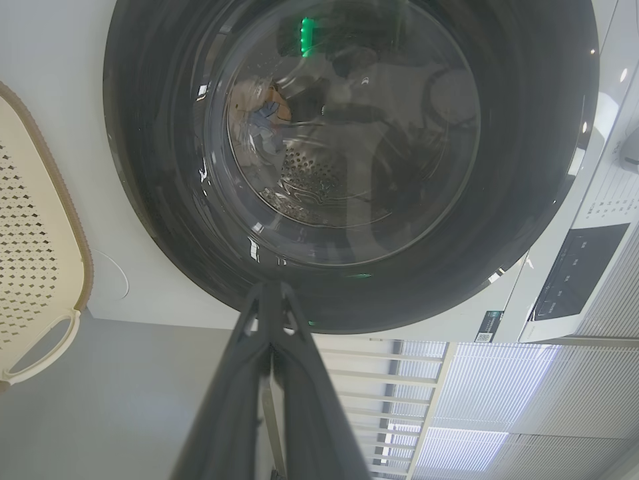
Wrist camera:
| depth to the point at (215, 146) | 36.6 centimetres |
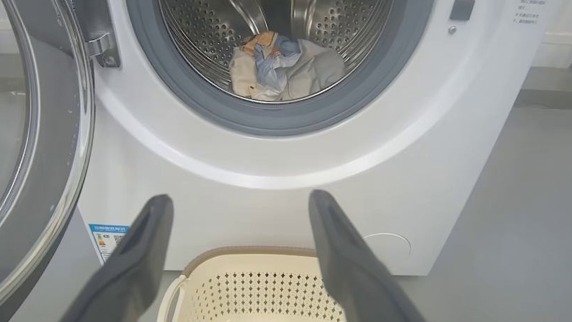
| depth to the point at (171, 306) | 44.4 centimetres |
